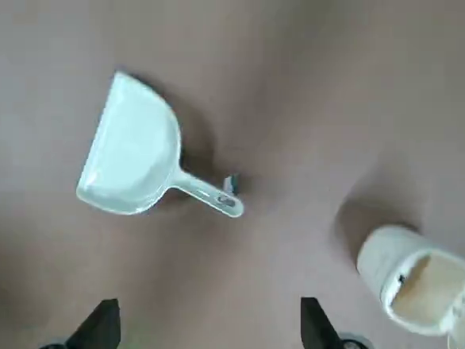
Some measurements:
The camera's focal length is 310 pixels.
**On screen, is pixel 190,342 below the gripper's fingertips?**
yes

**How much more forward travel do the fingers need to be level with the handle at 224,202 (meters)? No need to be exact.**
0.34 m

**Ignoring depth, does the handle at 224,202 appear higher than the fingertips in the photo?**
yes

